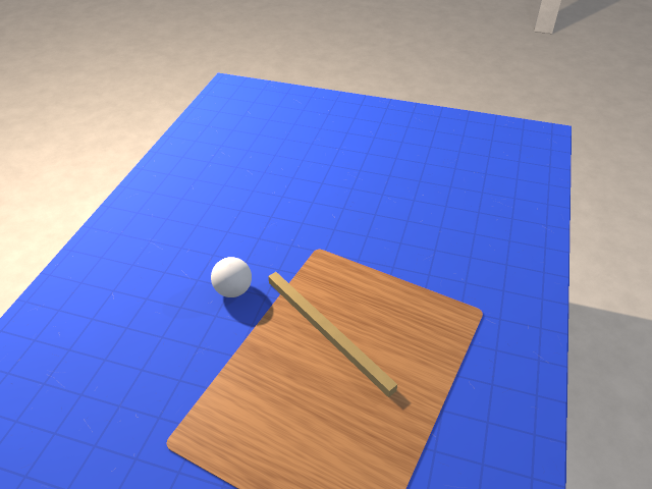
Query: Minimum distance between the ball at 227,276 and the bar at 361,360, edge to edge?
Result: 2.4 cm.
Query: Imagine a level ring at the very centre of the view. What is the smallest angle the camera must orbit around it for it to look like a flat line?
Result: 44 deg.
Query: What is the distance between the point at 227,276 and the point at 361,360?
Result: 21.4 cm.
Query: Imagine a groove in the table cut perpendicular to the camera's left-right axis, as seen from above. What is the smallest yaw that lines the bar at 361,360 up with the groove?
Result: 40 deg.
